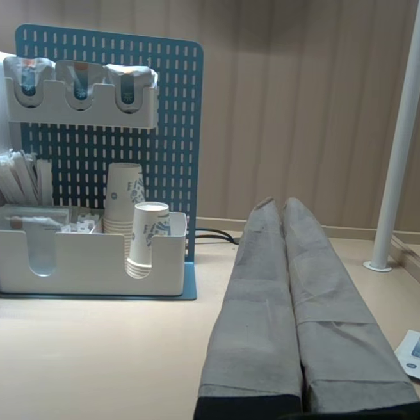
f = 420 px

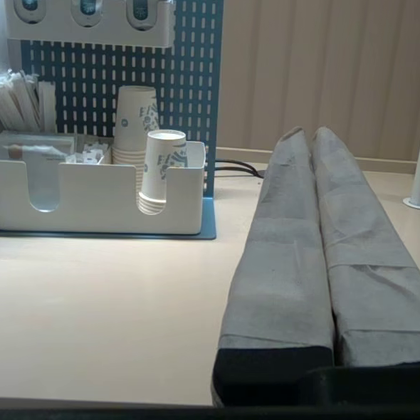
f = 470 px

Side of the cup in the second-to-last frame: left.
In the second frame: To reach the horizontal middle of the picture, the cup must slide right.
